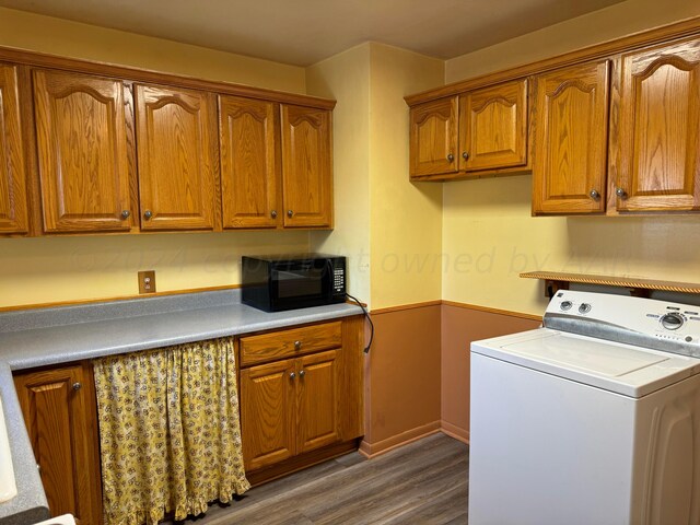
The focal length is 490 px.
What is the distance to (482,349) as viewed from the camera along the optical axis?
1952 mm

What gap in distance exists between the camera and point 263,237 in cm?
305

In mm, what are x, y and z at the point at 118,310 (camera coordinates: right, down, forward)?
(-1194, 245, 2529)

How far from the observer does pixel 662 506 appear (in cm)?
164

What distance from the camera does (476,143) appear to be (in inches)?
97.7

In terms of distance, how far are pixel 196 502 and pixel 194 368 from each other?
64 cm

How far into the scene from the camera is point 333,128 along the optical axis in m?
2.92

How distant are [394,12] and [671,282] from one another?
1712mm

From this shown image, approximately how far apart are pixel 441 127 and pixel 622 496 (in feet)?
6.16

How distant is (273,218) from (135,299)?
0.85m

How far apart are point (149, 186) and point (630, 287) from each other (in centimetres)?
222

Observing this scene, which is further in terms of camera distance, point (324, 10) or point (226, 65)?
point (226, 65)

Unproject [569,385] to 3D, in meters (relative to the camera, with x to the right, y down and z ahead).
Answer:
(0.74, 0.42, 1.65)

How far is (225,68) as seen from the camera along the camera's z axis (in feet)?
9.25

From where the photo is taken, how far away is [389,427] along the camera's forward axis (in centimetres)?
293

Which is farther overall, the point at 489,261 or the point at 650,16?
the point at 489,261

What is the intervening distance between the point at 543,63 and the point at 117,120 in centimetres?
193

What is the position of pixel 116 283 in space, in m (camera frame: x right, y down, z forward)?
(-1.22, 0.11, 2.55)

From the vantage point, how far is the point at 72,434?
1969 millimetres

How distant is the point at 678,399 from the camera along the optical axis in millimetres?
1641
